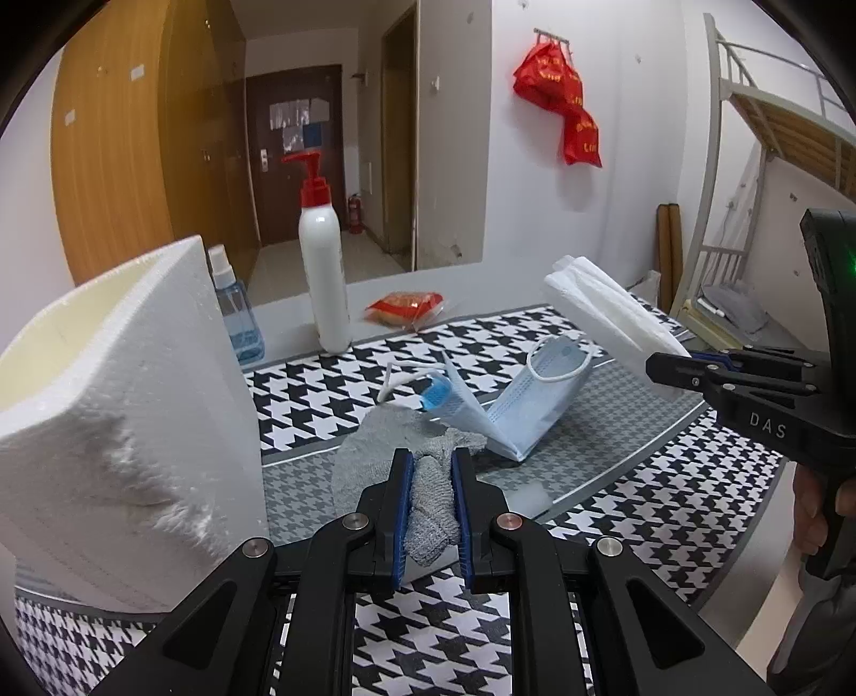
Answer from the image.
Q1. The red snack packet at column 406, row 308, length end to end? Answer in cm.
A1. about 8.7 cm

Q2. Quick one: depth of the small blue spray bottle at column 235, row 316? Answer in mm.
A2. about 291 mm

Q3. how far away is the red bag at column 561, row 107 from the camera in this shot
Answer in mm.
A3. about 960 mm

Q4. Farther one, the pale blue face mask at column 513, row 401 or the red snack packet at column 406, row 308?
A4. the red snack packet

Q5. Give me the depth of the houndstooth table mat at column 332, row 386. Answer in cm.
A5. about 29.3 cm

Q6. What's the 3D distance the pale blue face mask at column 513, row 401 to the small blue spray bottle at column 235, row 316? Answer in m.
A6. about 0.277 m

